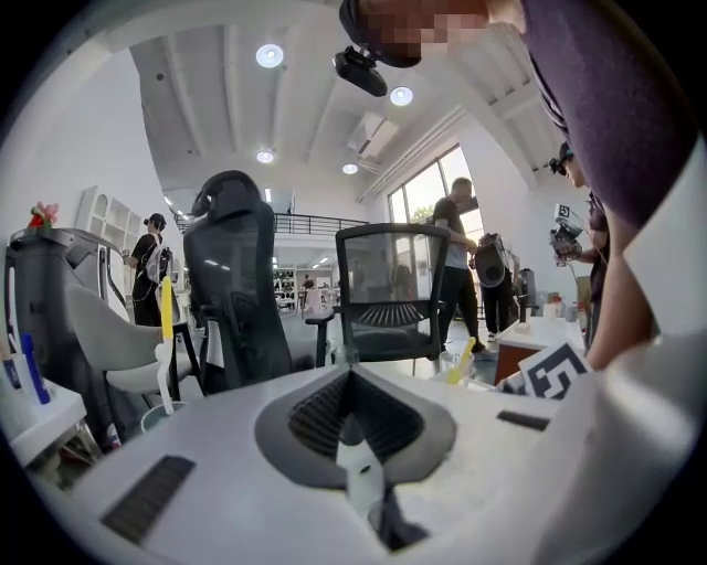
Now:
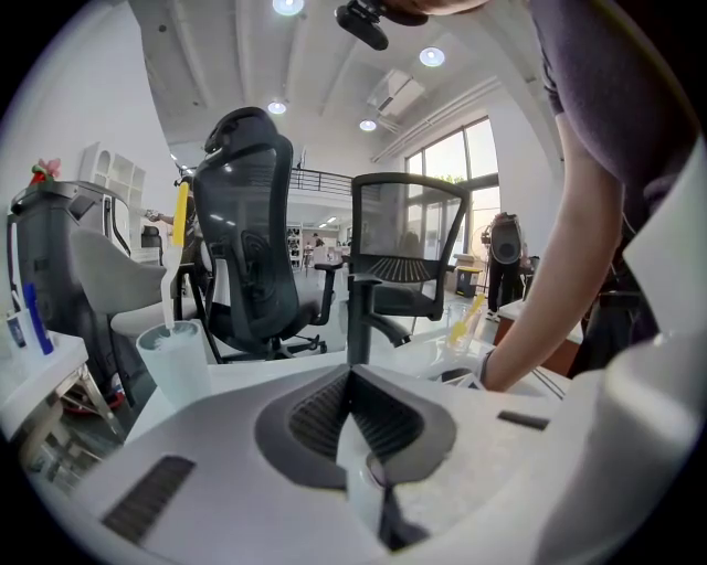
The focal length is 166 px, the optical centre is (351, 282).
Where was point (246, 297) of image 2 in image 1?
[240, 356]
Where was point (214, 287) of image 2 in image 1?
[207, 348]
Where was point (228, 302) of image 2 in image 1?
[221, 364]
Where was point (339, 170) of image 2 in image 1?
[327, 212]
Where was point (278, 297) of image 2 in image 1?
[271, 357]
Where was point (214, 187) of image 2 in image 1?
[203, 249]
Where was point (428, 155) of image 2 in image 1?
[408, 189]
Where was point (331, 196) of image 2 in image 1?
[322, 238]
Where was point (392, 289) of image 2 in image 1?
[386, 334]
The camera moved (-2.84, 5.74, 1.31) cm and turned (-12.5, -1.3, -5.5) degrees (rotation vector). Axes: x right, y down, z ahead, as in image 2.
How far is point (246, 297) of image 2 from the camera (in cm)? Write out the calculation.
In image 1: (240, 356)
Lens distortion: too large to triangulate
Estimated depth ≈ 49.3 cm
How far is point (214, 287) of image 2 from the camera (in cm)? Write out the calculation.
In image 1: (207, 348)
Lens distortion: too large to triangulate
Estimated depth ≈ 48.5 cm
